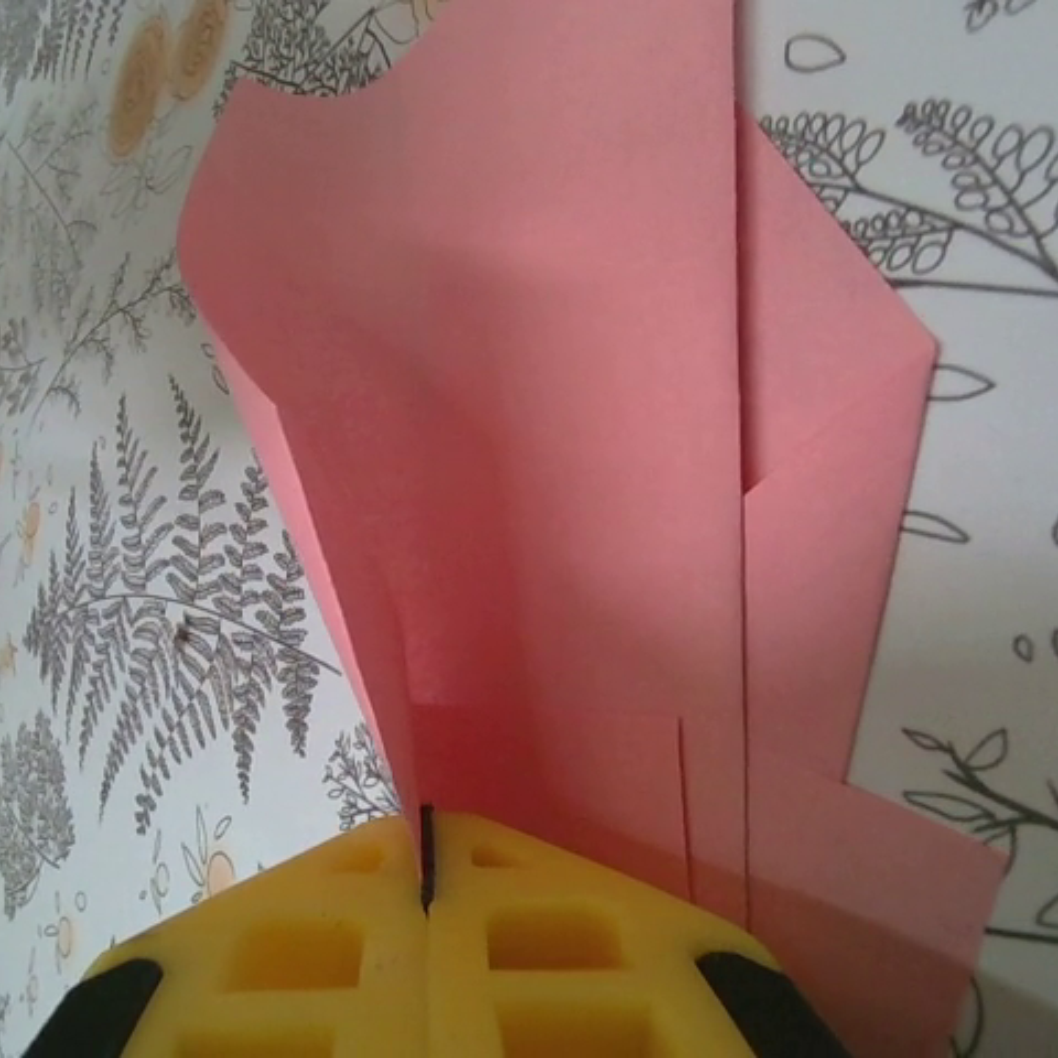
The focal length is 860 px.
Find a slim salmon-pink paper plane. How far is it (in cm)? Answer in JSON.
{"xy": [578, 386], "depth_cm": 9.7}
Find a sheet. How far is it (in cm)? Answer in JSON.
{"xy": [54, 325], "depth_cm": 27.3}
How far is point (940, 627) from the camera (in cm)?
6.9
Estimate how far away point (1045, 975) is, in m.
0.061
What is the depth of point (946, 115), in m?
0.073
